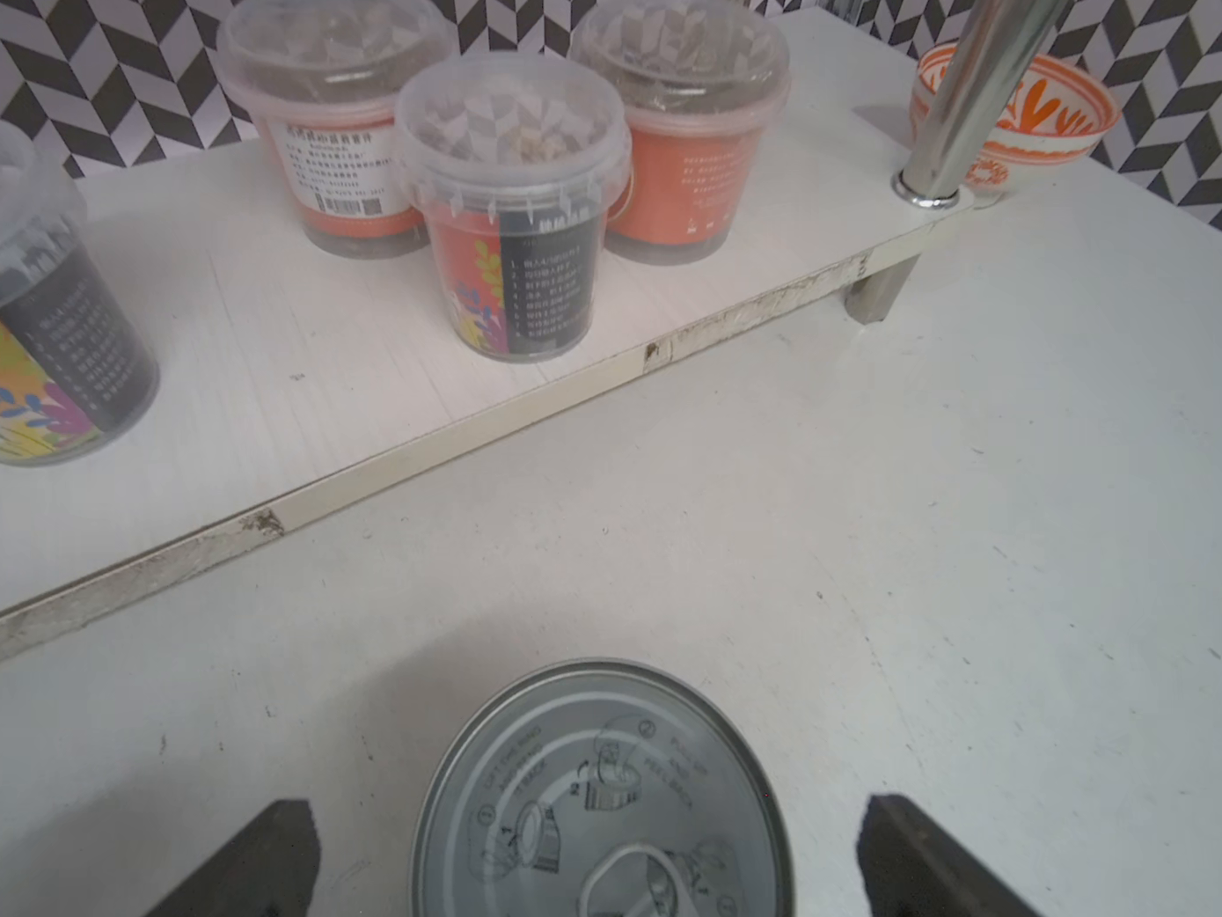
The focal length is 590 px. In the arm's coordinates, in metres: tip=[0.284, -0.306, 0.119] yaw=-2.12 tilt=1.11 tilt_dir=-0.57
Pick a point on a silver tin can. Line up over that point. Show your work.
Silver tin can: pixel (602, 788)
Going straight down, the gripper lands at: (552, 832)
Error right in the image ≈ 0.011 m
Error up in the image ≈ 0.008 m
Image right, in the arm's axes = (cos(yaw), sin(yaw)) = (cos(-2.12), sin(-2.12)) = (-0.522, -0.853)
Image up, in the arm's axes = (-sin(yaw), cos(yaw)) = (0.853, -0.522)
Move = error right × image right + error up × image up = 0.011 × (-0.522, -0.853) + 0.008 × (0.853, -0.522) = (0.001, -0.014) m
New position = tip + move = (0.284, -0.306) + (0.001, -0.014) = (0.285, -0.320) m
Length of the move = √(0.001² + (-0.014)²) = 0.014 m
Lined up before moving (within 0.02 m)? 0.014 < 0.02, so yes
